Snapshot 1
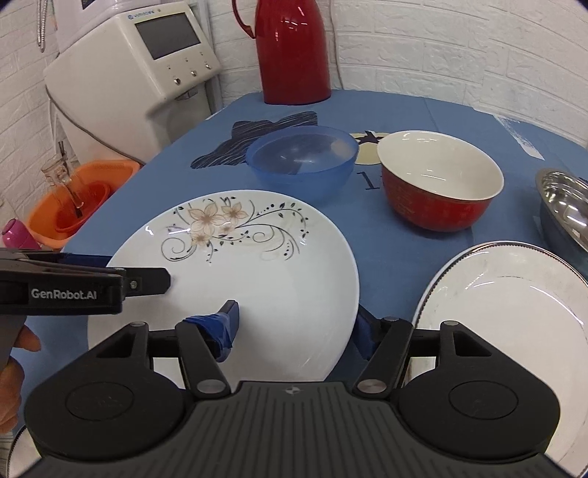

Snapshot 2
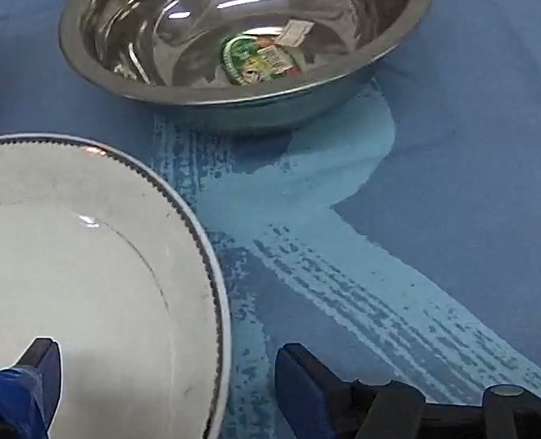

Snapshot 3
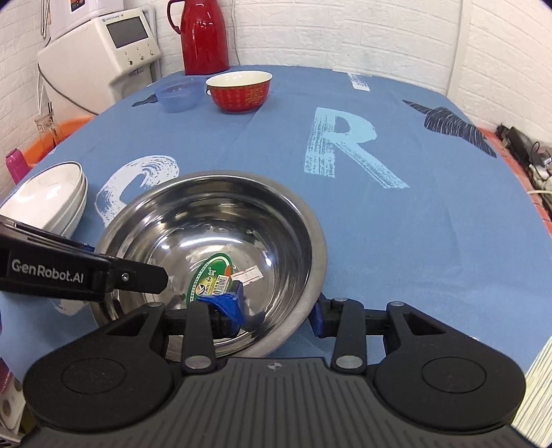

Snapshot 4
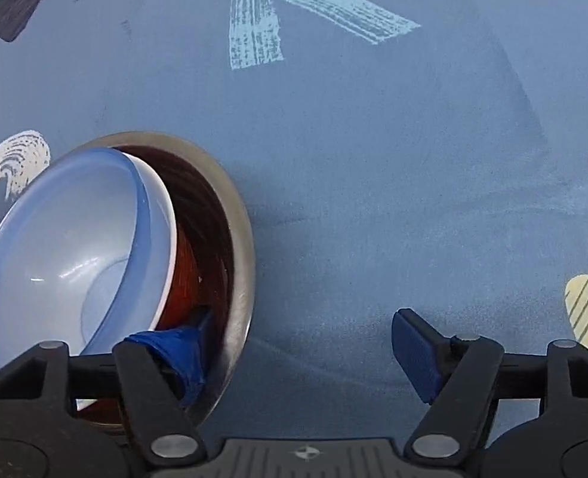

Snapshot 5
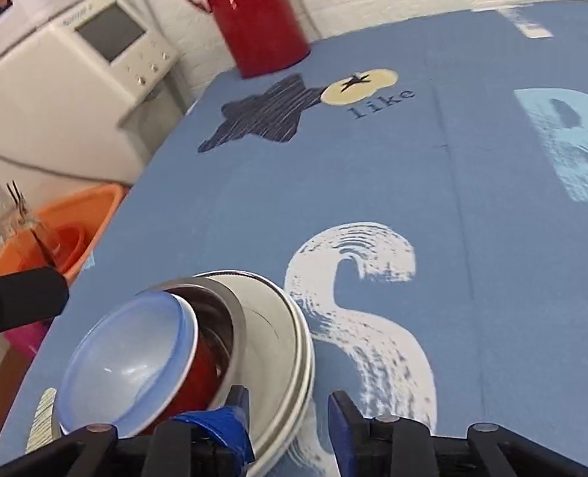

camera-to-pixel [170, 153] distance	64.8 centimeters
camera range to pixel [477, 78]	49.9 centimeters
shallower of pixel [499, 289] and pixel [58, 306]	Pixel [58, 306]
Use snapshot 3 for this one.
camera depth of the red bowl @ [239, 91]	34.4 centimeters
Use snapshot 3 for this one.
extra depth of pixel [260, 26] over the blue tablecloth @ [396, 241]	40.5 centimeters
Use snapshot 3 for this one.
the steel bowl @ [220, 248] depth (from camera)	17.5 centimeters
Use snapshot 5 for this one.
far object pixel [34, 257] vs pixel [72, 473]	Pixel [34, 257]
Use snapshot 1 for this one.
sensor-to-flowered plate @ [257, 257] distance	18.3 centimeters
